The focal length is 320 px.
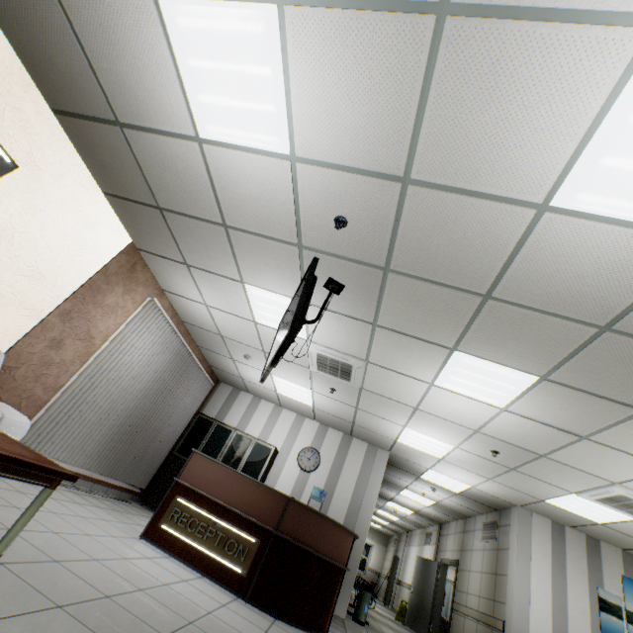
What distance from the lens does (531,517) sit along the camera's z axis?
702cm

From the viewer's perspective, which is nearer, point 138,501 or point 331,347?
point 331,347

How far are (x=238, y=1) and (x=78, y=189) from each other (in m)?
3.24

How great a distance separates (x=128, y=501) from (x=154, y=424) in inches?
60.4

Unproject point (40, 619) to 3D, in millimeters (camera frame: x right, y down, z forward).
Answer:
(-1412, 1548, 1616)

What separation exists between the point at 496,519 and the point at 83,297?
33.1 ft

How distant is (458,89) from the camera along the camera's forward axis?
1968 millimetres

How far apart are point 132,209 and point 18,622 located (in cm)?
423

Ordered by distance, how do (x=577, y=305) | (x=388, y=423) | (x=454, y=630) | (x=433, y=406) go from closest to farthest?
(x=577, y=305) → (x=433, y=406) → (x=388, y=423) → (x=454, y=630)

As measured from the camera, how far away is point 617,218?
84.6 inches

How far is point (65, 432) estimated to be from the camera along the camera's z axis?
15.8 feet

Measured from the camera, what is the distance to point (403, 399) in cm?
542

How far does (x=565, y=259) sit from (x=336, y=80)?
7.22 ft

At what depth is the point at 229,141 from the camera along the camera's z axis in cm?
291

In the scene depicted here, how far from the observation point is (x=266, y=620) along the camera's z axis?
3.51 meters

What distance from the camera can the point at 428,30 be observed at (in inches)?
71.6

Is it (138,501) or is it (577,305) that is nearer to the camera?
(577,305)

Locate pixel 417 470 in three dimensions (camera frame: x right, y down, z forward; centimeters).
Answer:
(259, 393, 809)

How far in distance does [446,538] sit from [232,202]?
41.9 feet

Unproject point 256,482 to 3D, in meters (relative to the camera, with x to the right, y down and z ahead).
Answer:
(-0.85, 2.34, 4.47)

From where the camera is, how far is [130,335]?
17.9ft

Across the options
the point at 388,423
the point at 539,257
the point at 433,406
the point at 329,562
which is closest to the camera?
the point at 539,257
